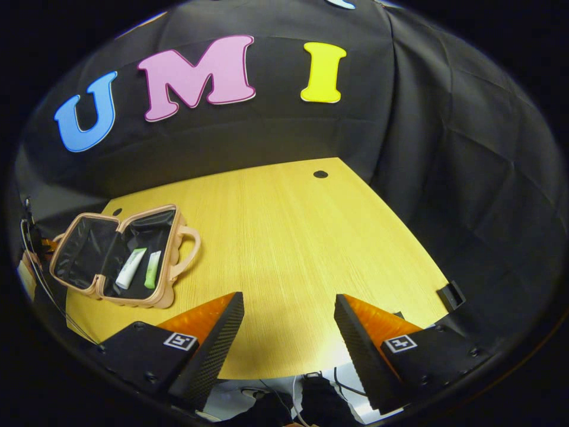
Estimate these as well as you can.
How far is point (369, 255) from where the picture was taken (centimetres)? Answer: 40.9 centimetres.
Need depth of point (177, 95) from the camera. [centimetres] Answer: 39.5 centimetres.
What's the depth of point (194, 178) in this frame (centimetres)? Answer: 68.1 centimetres.
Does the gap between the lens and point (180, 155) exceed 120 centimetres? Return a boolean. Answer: False
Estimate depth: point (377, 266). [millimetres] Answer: 384 millimetres.
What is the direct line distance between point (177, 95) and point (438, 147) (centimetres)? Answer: 93.1 centimetres.
